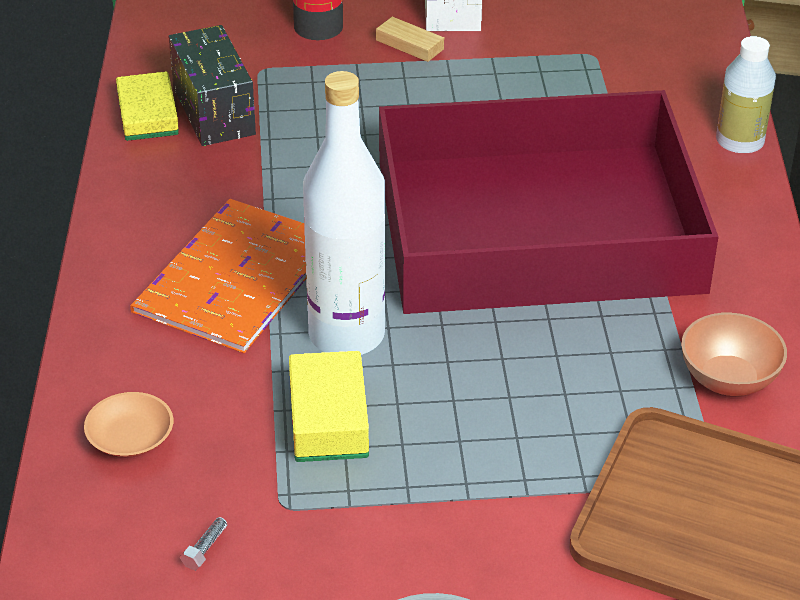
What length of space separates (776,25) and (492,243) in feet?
5.624

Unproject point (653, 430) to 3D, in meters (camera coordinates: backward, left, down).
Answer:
(-1.725, -0.238, 0.122)

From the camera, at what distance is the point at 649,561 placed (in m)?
1.606

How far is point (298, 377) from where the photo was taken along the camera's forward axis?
1.723 m

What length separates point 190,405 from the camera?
1.754m

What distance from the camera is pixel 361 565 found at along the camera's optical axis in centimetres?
160.8

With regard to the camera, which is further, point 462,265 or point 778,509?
point 462,265

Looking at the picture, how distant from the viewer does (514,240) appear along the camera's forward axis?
1.932m

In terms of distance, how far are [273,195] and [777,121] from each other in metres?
1.501

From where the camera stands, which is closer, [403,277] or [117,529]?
[117,529]

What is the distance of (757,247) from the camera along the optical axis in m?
1.934

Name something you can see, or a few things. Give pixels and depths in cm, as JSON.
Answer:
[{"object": "book", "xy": [230, 277], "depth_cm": 187.5}, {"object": "block", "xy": [410, 39], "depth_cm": 218.6}]

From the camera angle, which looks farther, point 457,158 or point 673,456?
point 457,158

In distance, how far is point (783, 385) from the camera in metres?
1.779

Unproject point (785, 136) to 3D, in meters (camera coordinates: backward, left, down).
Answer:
(-3.210, -0.673, -0.285)

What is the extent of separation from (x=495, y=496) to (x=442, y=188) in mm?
448

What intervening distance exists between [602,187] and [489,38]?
0.318m

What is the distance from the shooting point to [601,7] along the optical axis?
227.7cm
